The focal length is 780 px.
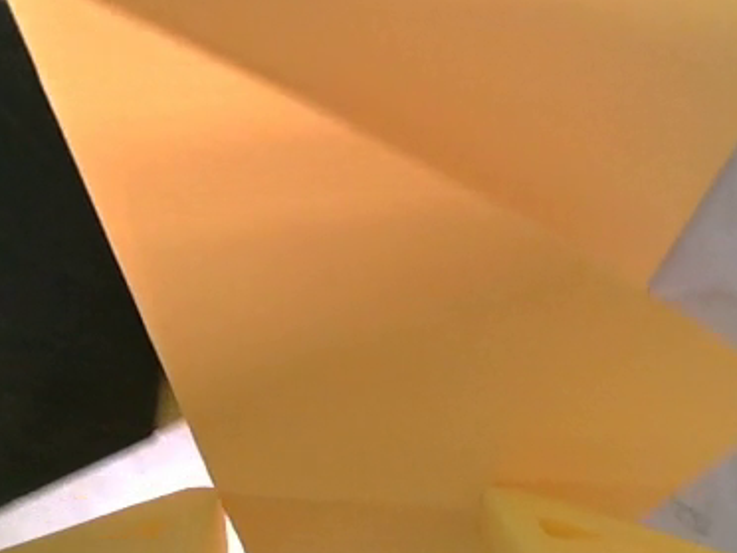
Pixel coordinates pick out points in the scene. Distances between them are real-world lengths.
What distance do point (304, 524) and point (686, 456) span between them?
52 millimetres

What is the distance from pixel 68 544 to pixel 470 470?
0.153 feet

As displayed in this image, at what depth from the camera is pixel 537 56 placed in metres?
0.107

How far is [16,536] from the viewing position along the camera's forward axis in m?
0.153

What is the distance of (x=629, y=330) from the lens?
0.331 feet

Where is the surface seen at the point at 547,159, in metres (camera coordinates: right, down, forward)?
(0.025, -0.017, 0.110)

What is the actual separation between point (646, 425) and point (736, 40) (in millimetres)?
54

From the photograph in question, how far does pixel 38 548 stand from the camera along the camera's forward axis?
0.075 m

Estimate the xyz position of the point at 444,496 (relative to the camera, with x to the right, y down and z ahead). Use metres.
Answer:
(0.009, 0.027, 0.098)

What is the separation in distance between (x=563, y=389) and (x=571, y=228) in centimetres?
2.5

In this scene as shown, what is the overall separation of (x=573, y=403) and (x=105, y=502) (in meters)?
0.091

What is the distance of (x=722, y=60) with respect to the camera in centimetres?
10.7

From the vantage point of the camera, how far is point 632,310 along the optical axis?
101mm

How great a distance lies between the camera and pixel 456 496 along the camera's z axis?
9.8 centimetres

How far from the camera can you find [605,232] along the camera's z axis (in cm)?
11.2

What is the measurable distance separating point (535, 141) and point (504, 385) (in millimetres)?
36

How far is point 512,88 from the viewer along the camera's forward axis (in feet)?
0.354

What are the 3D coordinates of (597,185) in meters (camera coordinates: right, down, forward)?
(0.032, -0.013, 0.111)
